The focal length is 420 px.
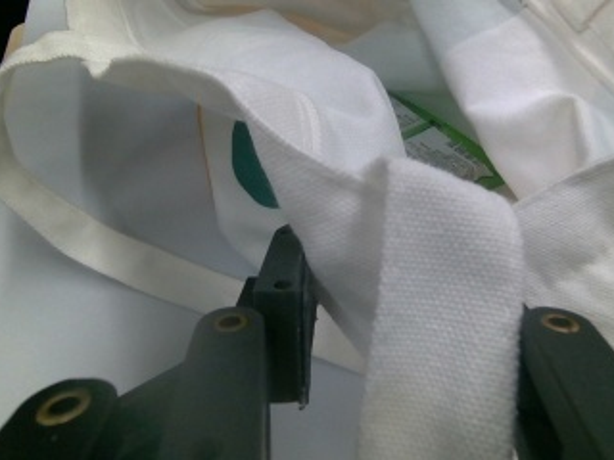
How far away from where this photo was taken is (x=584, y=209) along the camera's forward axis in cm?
8.9

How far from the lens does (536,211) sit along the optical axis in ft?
0.291

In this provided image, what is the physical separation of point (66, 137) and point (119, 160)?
0.128 ft

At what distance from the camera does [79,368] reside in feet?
0.607

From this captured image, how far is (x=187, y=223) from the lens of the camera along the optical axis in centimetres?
23.7

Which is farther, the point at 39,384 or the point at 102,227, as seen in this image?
the point at 102,227

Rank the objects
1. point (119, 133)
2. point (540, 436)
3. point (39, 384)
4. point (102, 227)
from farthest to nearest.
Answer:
1. point (119, 133)
2. point (102, 227)
3. point (39, 384)
4. point (540, 436)

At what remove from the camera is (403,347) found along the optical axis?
69mm

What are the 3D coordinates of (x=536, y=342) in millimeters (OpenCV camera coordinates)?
(36, 17, 62)

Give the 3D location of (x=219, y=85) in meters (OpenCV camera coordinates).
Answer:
(-0.018, -0.031, 0.090)

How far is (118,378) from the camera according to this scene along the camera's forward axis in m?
0.183

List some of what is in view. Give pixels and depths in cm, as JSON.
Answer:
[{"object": "white handle strap", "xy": [438, 317], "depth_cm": 6.9}]

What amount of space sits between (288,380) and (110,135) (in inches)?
9.71

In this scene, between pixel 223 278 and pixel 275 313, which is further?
pixel 223 278

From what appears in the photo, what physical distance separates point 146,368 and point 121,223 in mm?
87

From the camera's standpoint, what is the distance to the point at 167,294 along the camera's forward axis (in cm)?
20.8

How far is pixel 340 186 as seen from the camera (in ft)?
0.264
